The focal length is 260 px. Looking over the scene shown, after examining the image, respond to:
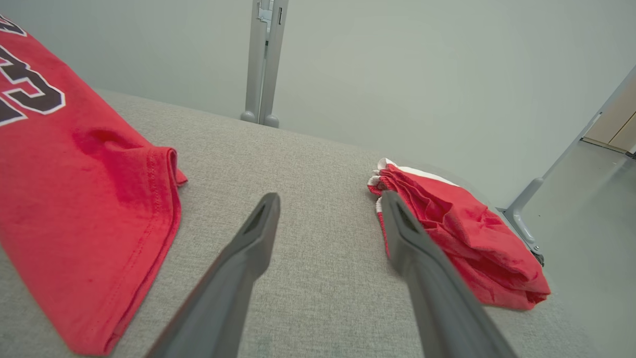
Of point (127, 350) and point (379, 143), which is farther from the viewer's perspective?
point (379, 143)

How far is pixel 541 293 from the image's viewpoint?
22.0 centimetres

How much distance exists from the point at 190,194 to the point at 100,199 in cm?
6.6

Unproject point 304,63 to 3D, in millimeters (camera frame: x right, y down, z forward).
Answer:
(-31, -275, 605)

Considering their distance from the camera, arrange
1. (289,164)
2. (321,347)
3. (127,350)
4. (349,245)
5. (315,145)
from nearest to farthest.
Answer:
1. (127,350)
2. (321,347)
3. (349,245)
4. (289,164)
5. (315,145)

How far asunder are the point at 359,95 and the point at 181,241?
1.806 feet

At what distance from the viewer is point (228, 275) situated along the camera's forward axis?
0.234 feet

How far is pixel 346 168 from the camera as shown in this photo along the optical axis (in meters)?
0.34

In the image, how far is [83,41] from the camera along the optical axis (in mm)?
571

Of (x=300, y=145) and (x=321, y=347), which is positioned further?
(x=300, y=145)

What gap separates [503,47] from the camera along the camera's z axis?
55.5 cm

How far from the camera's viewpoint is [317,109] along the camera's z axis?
661 mm

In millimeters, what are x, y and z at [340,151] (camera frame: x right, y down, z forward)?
(34, -41, 387)

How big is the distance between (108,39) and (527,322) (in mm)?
888

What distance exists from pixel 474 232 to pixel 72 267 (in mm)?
297

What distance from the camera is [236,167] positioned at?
28.3 centimetres

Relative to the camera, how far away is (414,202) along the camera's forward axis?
241mm

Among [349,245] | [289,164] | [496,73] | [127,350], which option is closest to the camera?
[127,350]

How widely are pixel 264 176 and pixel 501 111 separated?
657 millimetres

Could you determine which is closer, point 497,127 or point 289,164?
point 289,164

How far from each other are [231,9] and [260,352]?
0.63m

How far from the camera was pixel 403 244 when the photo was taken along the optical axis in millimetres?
84

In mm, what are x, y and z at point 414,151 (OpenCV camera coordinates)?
(271, -77, 708)
